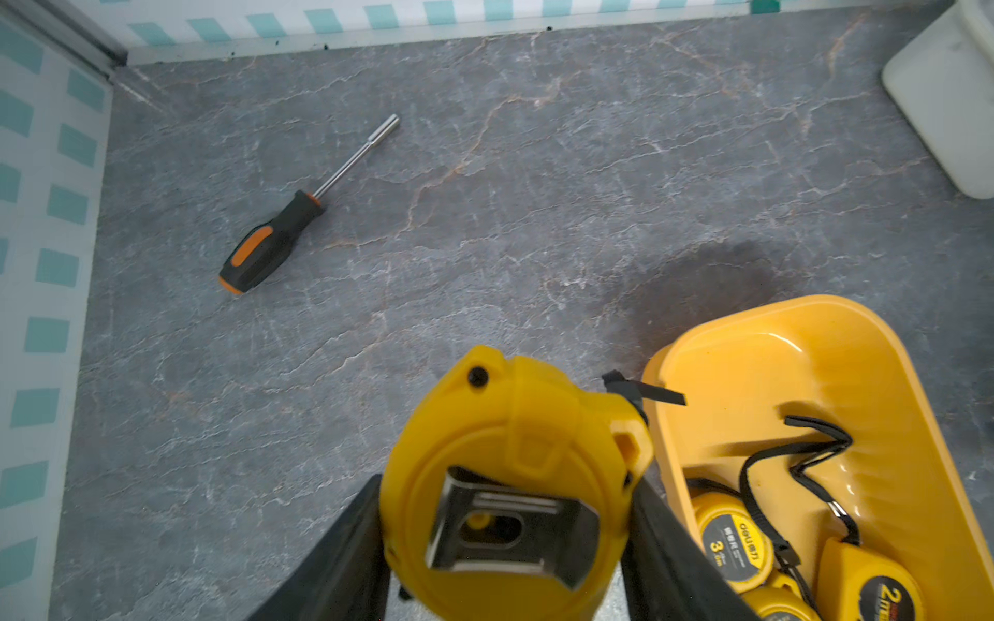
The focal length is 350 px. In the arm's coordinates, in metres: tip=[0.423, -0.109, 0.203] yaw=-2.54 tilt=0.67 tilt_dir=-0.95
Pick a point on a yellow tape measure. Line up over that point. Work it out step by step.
Yellow tape measure: pixel (511, 425)
Going straight down, the gripper lands at: (501, 498)
Offset right in the picture ≈ 0.003 m
Offset up in the picture ≈ 0.021 m
Picture right, in the arm's axes = (cos(yaw), sin(yaw)) = (cos(-2.54), sin(-2.54)) = (-0.824, -0.566)
Picture up, in the arm's axes = (-sin(yaw), cos(yaw)) = (0.566, -0.824)
Move = offset right * picture right + offset up * picture up = 0.003 * (-0.824, -0.566) + 0.021 * (0.566, -0.824) = (0.009, -0.019) m
Goal = tip + move = (0.423, -0.109) + (0.009, -0.019) = (0.432, -0.128) m
Distance to move = sqrt(0.009^2 + (-0.019)^2) = 0.021 m
Lined up to begin with (within 0.02 m)? 0.021 >= 0.02, so no
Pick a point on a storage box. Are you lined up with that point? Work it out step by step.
Storage box: pixel (881, 345)
Going straight down, the gripper lands at: (501, 498)
Offset right in the picture ≈ 0.245 m
Offset up in the picture ≈ 0.048 m
Picture right, in the arm's axes = (cos(yaw), sin(yaw)) = (cos(-2.54), sin(-2.54)) = (-0.824, -0.566)
Picture up, in the arm's axes = (-sin(yaw), cos(yaw)) = (0.566, -0.824)
Move = offset right * picture right + offset up * picture up = 0.245 * (-0.824, -0.566) + 0.048 * (0.566, -0.824) = (-0.175, -0.178) m
Goal = tip + move = (0.423, -0.109) + (-0.175, -0.178) = (0.248, -0.287) m
Distance to move = sqrt((-0.175)^2 + (-0.178)^2) = 0.250 m
Lined up (within 0.02 m)? 0.250 >= 0.02, so no
